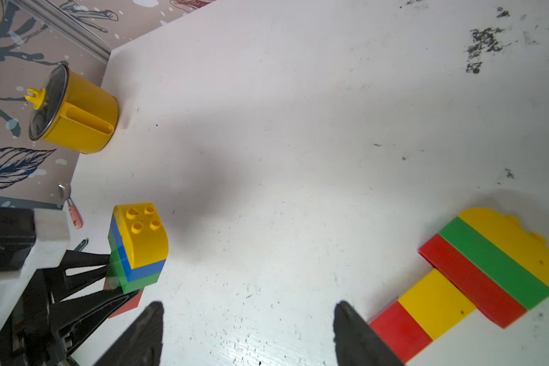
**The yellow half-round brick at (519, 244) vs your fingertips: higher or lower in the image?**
higher

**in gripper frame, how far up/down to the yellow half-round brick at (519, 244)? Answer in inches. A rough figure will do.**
down by 1

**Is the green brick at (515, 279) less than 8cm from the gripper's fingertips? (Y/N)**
N

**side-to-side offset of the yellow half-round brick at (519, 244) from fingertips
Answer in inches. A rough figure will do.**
right by 7

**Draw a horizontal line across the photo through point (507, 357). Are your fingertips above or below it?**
above

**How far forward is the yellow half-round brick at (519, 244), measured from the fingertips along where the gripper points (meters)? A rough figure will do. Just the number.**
0.07

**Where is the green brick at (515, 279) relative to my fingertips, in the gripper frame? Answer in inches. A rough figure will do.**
right by 7, then down by 2, then forward by 2

